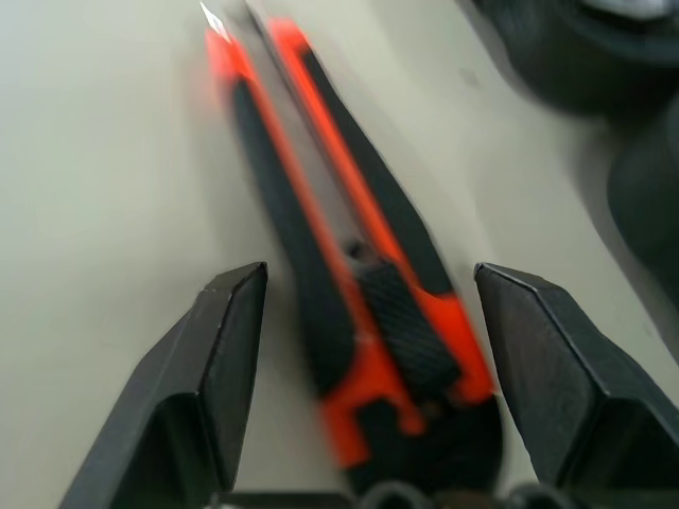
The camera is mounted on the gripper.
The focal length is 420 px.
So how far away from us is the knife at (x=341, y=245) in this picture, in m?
0.092 metres
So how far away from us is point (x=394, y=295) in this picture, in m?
0.087 metres
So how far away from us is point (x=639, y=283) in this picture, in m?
0.115 metres
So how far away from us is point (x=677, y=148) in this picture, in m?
0.098 metres
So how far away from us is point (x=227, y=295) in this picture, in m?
0.077 metres
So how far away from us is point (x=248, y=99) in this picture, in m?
0.109 metres
